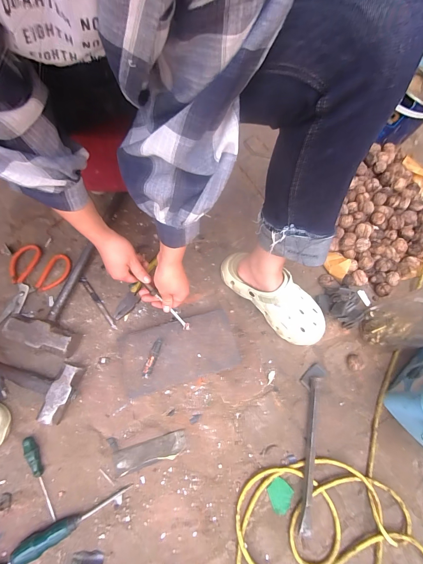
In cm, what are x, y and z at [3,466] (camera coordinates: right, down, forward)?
(-36.0, 31.8, 46.7)

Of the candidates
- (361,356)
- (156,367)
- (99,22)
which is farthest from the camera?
(361,356)

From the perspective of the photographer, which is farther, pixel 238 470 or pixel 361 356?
pixel 361 356

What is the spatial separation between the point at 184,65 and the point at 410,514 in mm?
781

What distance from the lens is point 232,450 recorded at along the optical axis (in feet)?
1.71

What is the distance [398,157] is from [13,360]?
1.14 meters

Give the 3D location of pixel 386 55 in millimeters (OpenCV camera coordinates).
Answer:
(158, -205, 244)

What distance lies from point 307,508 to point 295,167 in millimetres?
556

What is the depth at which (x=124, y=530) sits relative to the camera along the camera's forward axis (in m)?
0.46

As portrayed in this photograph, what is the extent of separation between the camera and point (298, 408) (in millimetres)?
560

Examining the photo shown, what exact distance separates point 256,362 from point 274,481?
0.21 m

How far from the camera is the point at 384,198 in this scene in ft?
2.37

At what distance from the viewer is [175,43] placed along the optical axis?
0.25 metres

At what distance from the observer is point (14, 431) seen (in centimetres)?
48.7

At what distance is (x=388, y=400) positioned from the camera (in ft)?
1.84

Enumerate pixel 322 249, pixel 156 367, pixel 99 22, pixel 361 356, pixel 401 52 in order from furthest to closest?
pixel 361 356 → pixel 156 367 → pixel 322 249 → pixel 401 52 → pixel 99 22

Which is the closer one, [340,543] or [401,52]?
[401,52]

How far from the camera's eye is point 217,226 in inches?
28.55

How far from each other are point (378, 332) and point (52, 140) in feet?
2.24

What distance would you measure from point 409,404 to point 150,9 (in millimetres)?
657

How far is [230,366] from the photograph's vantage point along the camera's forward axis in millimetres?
524

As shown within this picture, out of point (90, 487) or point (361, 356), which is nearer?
point (90, 487)

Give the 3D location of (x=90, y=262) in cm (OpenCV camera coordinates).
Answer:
(-28.0, -4.5, 62.7)
